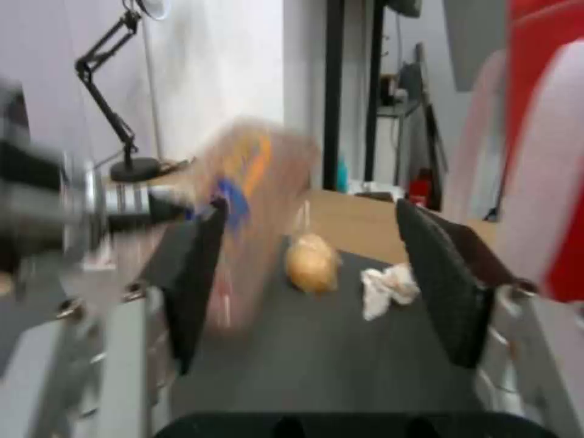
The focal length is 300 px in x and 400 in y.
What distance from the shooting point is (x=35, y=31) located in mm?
1115

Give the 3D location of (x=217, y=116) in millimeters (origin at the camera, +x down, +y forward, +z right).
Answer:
(-236, 918, -229)

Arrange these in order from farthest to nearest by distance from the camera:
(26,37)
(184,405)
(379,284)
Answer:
1. (26,37)
2. (379,284)
3. (184,405)

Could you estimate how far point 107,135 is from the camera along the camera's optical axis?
1188 mm

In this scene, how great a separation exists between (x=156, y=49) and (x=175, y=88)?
116 mm

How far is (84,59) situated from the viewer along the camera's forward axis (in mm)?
864

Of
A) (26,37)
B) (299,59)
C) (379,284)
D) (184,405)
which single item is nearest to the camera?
(184,405)

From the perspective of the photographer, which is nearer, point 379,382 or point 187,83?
point 379,382

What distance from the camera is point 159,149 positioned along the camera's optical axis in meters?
1.084

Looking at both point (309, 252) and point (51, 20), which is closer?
point (309, 252)

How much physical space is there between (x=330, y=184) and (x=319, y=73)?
274 mm

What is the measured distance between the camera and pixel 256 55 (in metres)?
0.803

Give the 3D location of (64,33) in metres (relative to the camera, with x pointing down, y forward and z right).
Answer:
(-0.545, 1.158, -0.890)

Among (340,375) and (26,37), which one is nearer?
(340,375)

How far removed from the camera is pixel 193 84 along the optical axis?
3.056 ft

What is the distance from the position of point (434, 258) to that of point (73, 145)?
1531 millimetres

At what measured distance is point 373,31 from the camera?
1.293 meters

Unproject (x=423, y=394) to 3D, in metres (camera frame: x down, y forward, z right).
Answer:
(0.135, 0.298, 0.134)

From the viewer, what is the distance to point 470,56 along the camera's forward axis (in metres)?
1.547

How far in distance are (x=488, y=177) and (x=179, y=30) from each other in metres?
2.553

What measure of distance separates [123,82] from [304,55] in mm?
665

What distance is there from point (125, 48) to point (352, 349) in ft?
3.506

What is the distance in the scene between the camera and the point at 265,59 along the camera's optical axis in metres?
0.794
